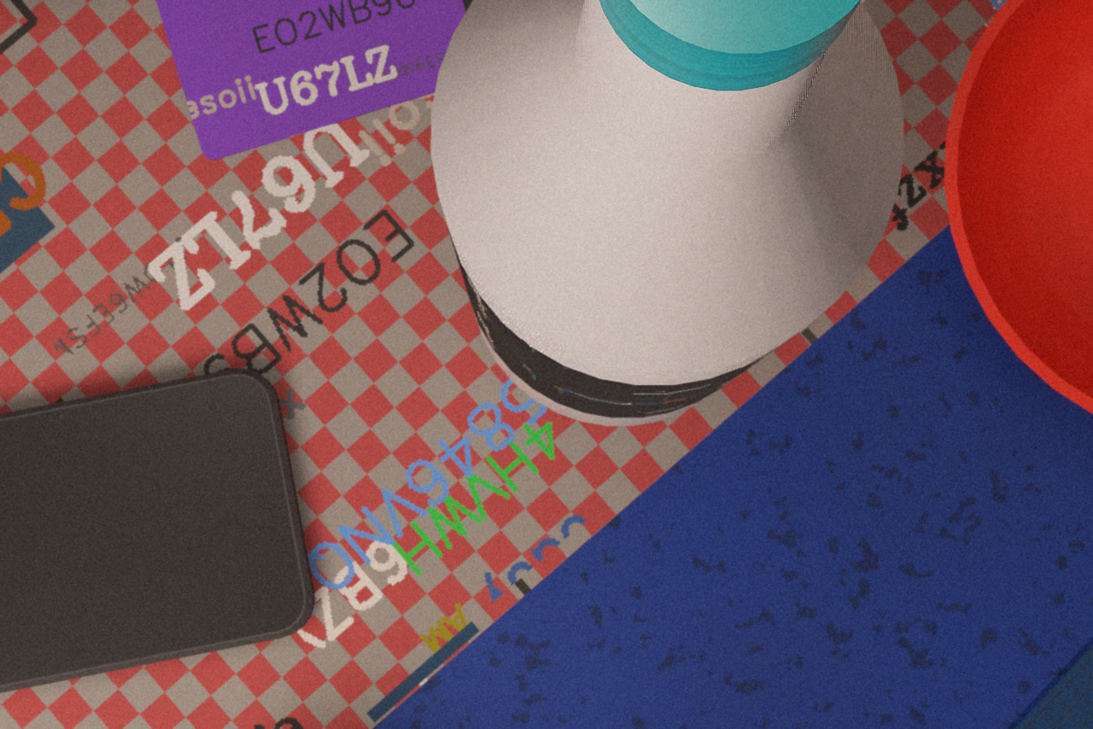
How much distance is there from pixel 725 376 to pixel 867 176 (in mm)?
74

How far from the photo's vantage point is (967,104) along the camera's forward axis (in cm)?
46.3

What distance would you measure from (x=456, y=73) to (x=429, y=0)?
0.670ft

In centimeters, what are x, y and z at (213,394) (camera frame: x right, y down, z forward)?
(-8.3, 0.8, 48.5)

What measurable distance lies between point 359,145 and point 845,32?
0.233m

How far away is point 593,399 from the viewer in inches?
15.81

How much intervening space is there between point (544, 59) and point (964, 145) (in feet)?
0.741

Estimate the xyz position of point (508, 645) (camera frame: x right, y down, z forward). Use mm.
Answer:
(-10, 71, 489)

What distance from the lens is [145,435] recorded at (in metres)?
0.484

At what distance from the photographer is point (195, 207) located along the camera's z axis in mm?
497

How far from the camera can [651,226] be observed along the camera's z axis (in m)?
0.271

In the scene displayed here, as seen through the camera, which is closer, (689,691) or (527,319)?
(527,319)

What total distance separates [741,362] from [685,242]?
0.178 feet

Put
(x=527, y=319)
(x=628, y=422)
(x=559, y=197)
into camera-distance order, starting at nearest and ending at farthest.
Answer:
(x=559, y=197) < (x=527, y=319) < (x=628, y=422)

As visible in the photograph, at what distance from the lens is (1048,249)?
49.3 cm

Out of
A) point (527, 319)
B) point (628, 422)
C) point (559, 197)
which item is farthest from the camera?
point (628, 422)

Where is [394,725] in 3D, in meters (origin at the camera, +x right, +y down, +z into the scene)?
(-0.038, 0.090, 0.487)

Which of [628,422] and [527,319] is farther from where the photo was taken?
[628,422]

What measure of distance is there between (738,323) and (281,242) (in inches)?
8.78

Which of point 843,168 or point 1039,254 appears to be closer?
point 843,168

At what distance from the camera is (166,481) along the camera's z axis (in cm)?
48.3

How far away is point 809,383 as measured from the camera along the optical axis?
495mm

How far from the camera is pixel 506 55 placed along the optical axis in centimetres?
28.4
